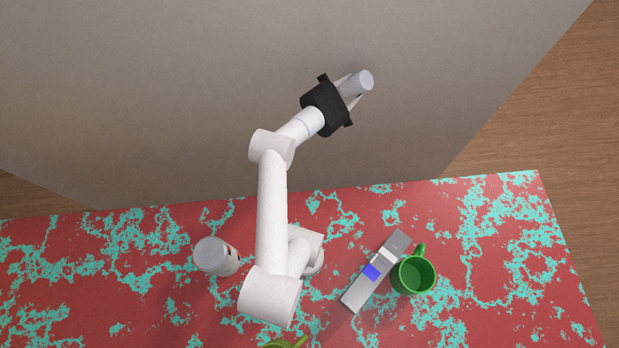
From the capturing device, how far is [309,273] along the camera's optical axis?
0.674 metres

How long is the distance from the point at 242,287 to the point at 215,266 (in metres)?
0.231

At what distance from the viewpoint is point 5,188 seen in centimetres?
149.7

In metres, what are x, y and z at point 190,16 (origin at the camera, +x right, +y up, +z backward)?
(-0.204, 0.269, -0.559)

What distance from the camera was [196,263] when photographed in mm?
603

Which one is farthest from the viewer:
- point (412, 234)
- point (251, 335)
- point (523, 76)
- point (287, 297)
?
point (523, 76)

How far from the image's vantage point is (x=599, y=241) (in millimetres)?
1303

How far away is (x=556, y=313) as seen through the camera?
657 millimetres

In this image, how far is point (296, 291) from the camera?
1.285ft

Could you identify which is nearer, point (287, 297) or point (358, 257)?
point (287, 297)

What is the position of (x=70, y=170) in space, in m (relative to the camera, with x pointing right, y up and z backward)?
(-0.773, 0.010, -1.057)

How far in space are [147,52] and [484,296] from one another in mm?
829

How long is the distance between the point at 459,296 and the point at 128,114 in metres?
0.863

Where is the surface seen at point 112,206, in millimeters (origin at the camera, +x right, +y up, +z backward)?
(-840, -137, -1398)

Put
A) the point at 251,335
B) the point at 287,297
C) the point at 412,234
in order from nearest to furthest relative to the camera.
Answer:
the point at 287,297
the point at 251,335
the point at 412,234

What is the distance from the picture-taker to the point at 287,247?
0.449 metres

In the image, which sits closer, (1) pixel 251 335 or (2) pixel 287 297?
(2) pixel 287 297

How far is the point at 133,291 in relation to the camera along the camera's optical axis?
706 millimetres

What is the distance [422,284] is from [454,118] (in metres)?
0.522

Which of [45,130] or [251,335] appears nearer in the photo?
[251,335]

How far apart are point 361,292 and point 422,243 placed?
159 mm

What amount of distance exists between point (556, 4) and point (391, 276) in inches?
23.66

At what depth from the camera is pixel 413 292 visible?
594 millimetres
